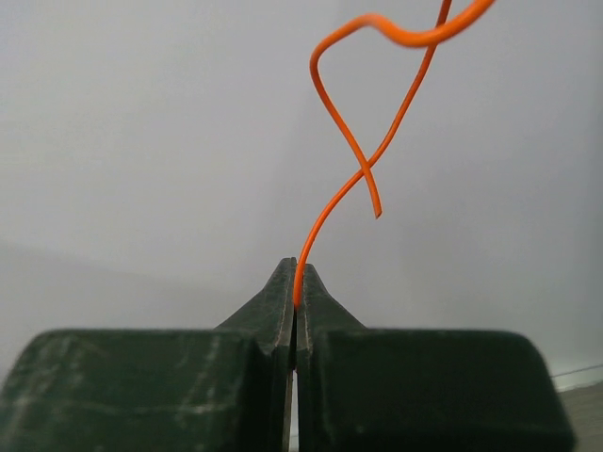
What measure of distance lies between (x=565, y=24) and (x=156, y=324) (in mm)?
680

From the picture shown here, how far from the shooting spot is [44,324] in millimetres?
644

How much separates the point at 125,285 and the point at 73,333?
2.002ft

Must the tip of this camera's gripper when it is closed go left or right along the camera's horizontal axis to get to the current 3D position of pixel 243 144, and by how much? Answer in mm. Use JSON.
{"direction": "left", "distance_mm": 68}

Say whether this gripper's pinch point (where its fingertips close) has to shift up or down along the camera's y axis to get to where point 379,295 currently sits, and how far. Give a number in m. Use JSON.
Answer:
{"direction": "down", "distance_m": 0.088}

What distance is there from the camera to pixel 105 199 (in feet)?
1.62

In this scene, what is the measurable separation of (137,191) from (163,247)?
9.2 cm

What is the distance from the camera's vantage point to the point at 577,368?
0.62 metres

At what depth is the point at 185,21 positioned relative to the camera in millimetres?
369

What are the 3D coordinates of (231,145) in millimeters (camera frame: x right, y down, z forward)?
(-86, -96, 443)

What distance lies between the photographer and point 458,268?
1.721 ft

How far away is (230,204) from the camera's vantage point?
48.7 cm

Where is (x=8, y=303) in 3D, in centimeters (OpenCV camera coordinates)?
(-50.1, 13.3, 62.0)

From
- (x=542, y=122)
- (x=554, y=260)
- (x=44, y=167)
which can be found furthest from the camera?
(x=554, y=260)

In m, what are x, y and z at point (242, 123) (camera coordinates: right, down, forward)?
(-0.070, -0.118, 0.427)

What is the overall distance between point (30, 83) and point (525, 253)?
2.138 feet

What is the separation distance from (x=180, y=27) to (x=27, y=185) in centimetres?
30.9

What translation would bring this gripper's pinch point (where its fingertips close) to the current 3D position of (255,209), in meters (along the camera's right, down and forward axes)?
(-0.060, -0.039, 0.341)

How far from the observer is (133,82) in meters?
0.41

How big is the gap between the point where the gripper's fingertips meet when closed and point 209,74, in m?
0.32

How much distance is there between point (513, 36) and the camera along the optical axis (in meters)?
0.37

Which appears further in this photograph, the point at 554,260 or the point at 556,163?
the point at 554,260

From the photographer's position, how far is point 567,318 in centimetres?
56.3

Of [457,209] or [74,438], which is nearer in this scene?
[74,438]

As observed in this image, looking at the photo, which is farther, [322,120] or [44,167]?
[44,167]

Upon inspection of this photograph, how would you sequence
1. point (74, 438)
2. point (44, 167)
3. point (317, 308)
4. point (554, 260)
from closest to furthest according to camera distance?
1. point (74, 438)
2. point (317, 308)
3. point (44, 167)
4. point (554, 260)
